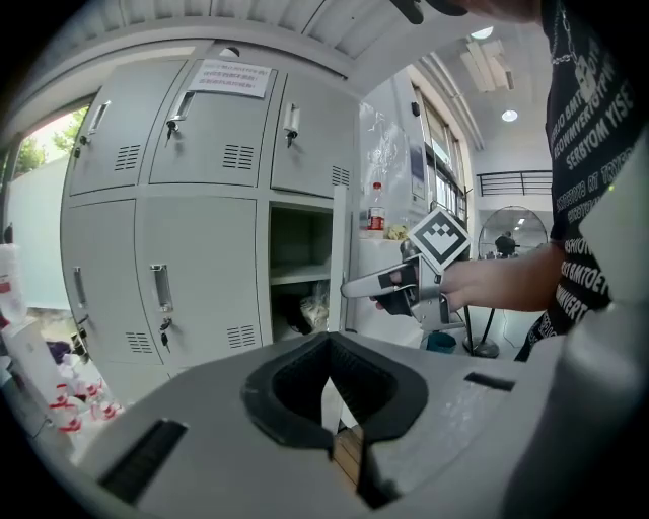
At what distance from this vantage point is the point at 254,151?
1.026ft

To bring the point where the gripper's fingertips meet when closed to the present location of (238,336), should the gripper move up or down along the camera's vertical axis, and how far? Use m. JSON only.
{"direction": "down", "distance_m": 0.151}

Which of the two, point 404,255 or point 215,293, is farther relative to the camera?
point 215,293

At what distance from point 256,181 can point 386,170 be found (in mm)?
619

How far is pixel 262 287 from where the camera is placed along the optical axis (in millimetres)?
371

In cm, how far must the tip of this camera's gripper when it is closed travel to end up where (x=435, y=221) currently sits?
18.2

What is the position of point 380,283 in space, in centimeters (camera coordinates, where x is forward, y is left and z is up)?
(21.9, -8.2, -3.7)

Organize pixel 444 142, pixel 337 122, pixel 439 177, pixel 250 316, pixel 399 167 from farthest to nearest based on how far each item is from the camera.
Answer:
pixel 444 142 → pixel 439 177 → pixel 399 167 → pixel 337 122 → pixel 250 316

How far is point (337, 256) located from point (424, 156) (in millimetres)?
2131

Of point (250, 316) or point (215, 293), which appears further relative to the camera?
point (250, 316)

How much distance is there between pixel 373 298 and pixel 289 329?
46.6cm

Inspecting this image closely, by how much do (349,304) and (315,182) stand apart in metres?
0.413

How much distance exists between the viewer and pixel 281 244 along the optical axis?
0.760m

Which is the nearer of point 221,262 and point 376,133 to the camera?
point 221,262

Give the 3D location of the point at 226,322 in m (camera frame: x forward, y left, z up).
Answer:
(0.330, 0.249, -0.162)

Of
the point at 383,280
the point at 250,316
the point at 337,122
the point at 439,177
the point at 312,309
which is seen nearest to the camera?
the point at 383,280

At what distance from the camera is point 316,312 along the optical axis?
0.585 metres

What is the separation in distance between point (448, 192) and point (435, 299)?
390.4 cm

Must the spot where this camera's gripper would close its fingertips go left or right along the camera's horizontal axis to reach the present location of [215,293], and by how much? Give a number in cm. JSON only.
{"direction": "left", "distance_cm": 26.8}

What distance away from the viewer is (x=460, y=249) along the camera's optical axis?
0.508 ft

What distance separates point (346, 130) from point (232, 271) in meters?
0.559

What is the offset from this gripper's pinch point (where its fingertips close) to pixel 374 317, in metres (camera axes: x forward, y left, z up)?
(0.417, -0.172, -0.163)

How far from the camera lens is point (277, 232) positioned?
74.2cm

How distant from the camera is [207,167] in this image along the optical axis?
0.875ft

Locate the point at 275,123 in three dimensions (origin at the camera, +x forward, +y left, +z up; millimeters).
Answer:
(321, 135, 366)

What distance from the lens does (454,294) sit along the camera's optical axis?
0.593 feet

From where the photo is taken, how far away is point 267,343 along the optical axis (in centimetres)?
39.3
